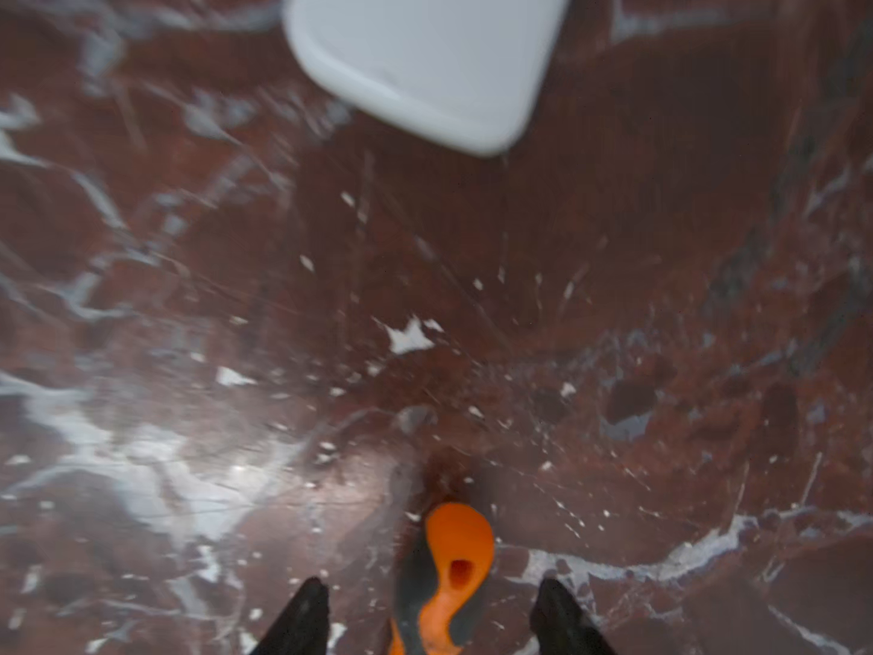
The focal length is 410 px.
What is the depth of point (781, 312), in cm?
12.9
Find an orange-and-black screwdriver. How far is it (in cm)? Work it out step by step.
Location: (443, 571)
Endpoints: (393, 608), (473, 626)
Size in the image = √((473 − 393)² + (626 − 608)²) = 82 px
Real size ≈ 2.3 cm
Depth = focal length × real size / size in the image = 410 × 2.3 / 82 = 11.5 cm
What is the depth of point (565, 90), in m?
0.10
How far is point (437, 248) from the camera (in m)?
0.11
